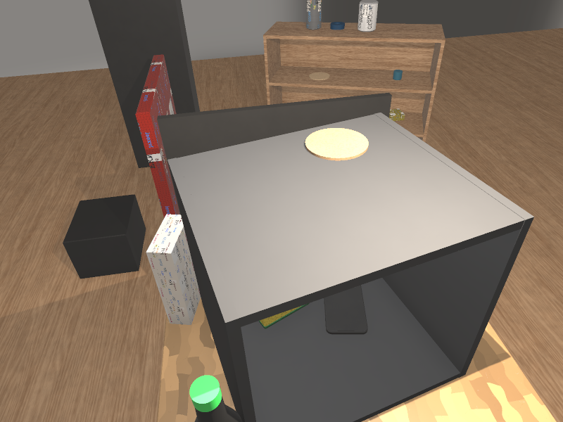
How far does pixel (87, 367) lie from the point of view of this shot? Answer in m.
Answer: 1.654
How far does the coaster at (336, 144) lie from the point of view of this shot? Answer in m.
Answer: 0.595
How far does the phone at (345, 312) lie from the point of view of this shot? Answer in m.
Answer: 0.733
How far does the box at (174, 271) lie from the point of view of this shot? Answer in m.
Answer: 0.663
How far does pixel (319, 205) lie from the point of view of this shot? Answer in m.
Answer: 0.487
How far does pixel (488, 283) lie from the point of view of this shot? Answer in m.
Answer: 0.531
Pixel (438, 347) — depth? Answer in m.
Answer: 0.679
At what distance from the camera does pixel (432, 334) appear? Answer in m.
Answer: 0.689
